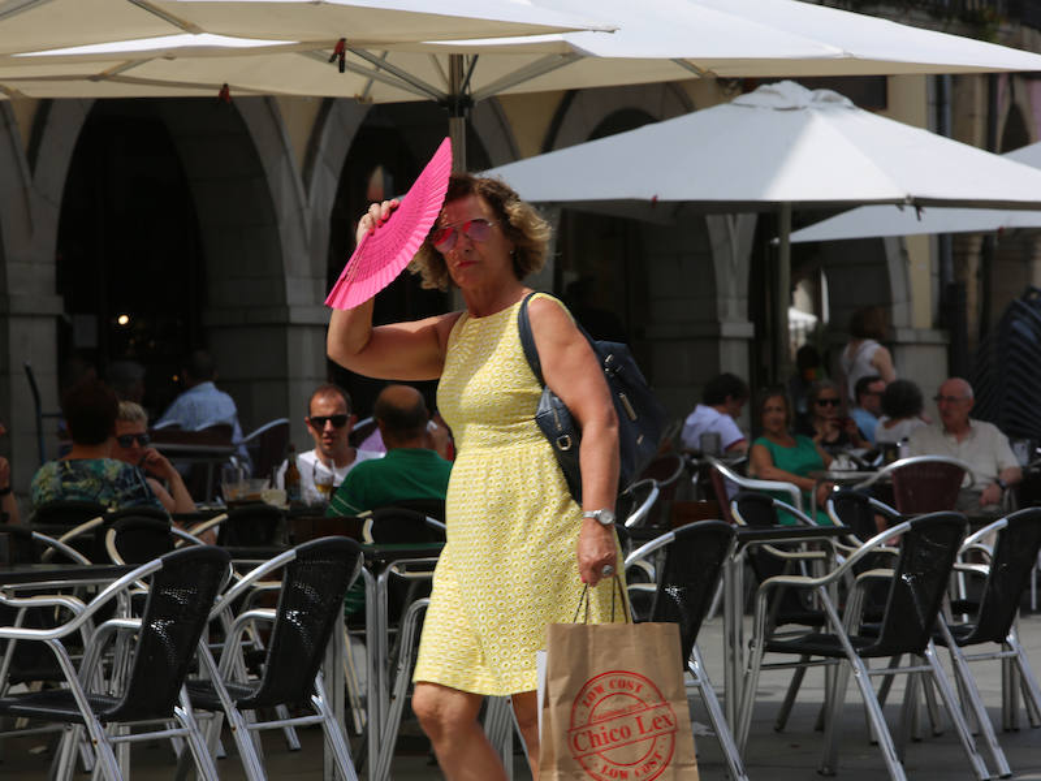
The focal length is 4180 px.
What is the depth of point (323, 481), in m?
17.34
